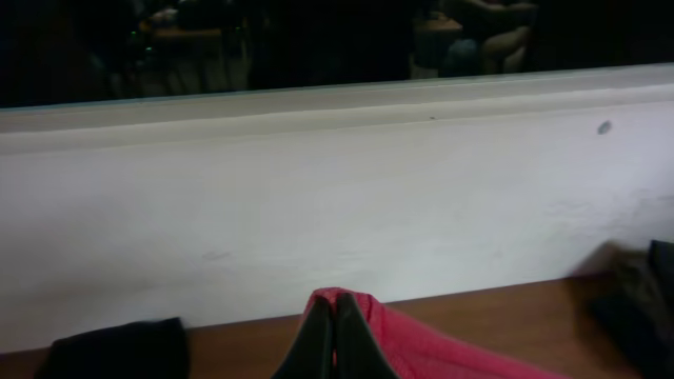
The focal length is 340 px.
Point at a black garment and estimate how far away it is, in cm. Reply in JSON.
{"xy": [134, 351], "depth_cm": 53.4}
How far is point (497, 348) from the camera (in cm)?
54.9
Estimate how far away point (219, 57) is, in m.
0.380
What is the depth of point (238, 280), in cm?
52.9
